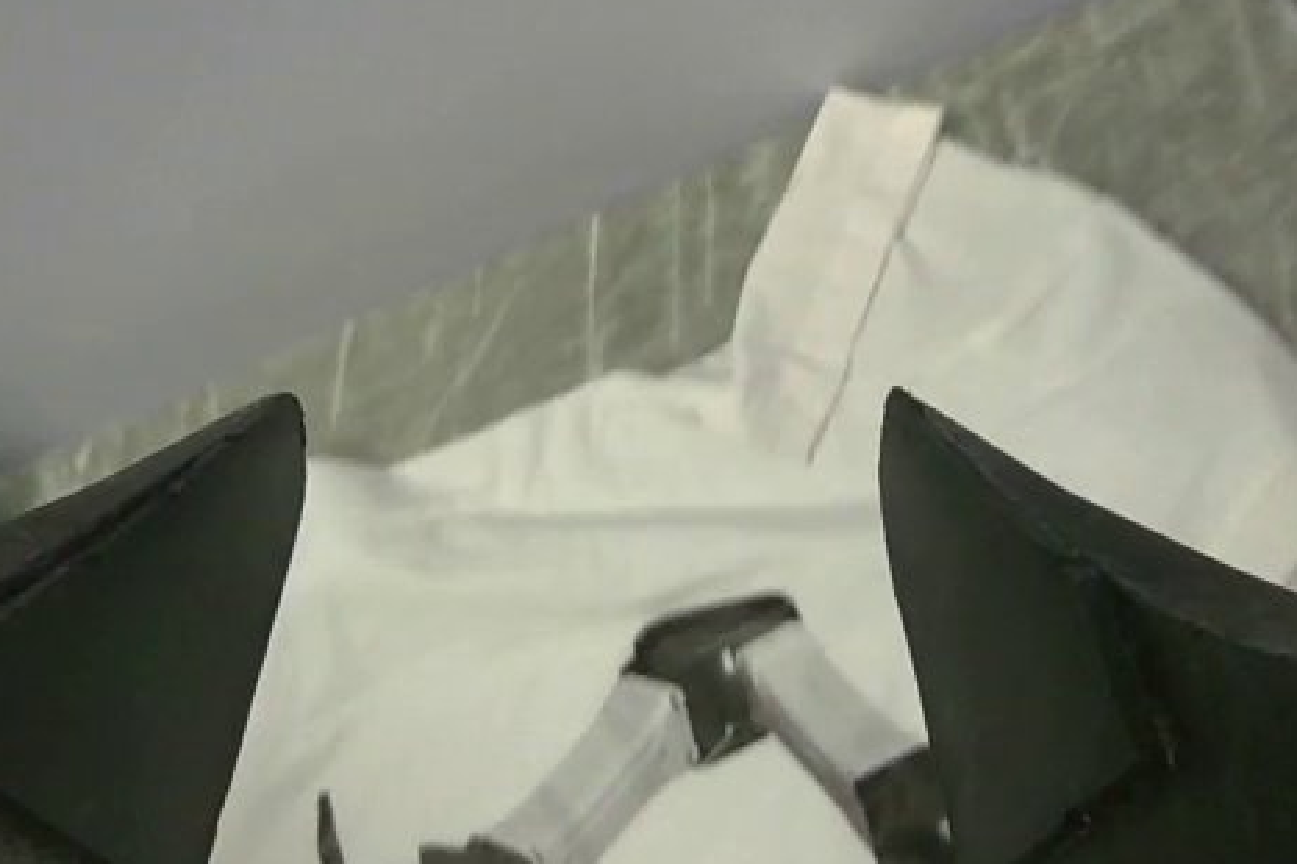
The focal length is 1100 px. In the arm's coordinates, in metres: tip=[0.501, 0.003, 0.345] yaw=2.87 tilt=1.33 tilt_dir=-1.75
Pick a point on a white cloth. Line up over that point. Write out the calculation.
White cloth: pixel (476, 582)
Where the gripper would land: (922, 676)
Offset right in the image ≈ -0.199 m
Offset up in the image ≈ 0.047 m
Image right, in the arm's axes = (cos(yaw), sin(yaw)) = (cos(2.87), sin(2.87)) = (-0.963, 0.268)
Image up, in the arm's axes = (-sin(yaw), cos(yaw)) = (-0.268, -0.963)
Move = offset right × image right + offset up × image up = -0.199 × (-0.963, 0.268) + 0.047 × (-0.268, -0.963) = (0.179, -0.099) m
New position = tip + move = (0.501, 0.003) + (0.179, -0.099) = (0.680, -0.096) m
Distance to move = √(0.179² + (-0.099)²) = 0.205 m
Already lined up (within 0.02 m)? 0.205 ≥ 0.02, so no
